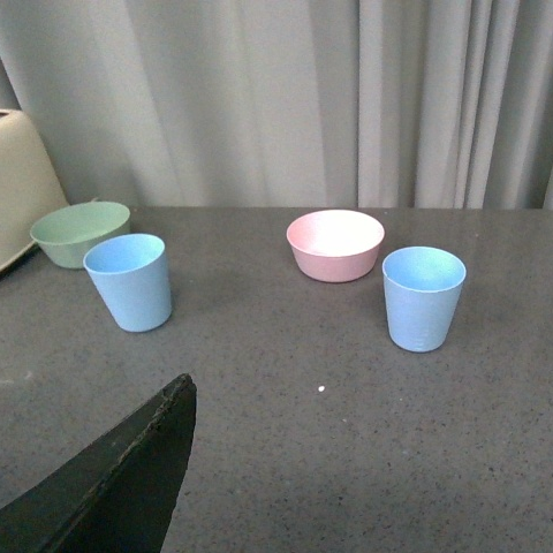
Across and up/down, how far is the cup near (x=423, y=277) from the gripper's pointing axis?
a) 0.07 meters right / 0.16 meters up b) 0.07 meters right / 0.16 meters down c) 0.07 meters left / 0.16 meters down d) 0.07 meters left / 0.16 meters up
b) 0.07 meters right / 0.16 meters down
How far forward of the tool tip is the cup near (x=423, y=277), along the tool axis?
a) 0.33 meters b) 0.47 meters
a) 0.33 meters
